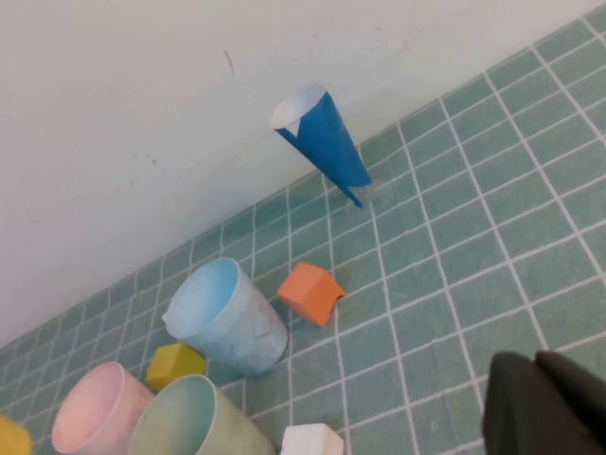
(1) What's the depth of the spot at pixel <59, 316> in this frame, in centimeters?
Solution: 77.4
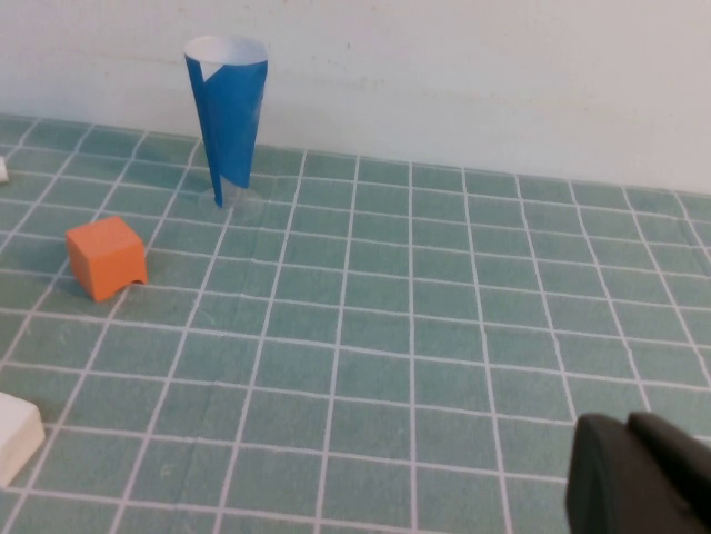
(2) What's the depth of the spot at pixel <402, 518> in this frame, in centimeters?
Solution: 36.7
